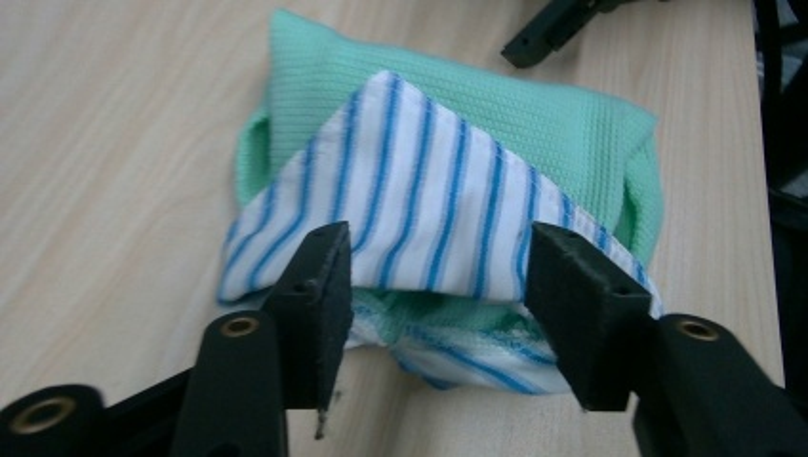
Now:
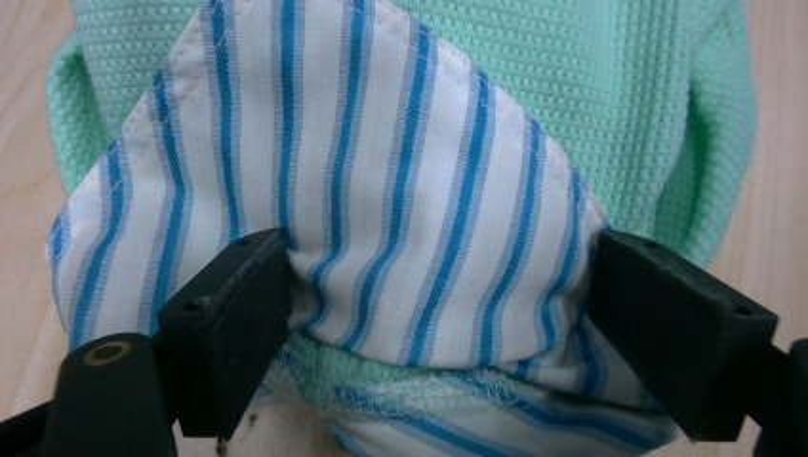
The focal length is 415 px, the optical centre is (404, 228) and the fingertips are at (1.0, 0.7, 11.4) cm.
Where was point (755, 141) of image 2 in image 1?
[663, 220]
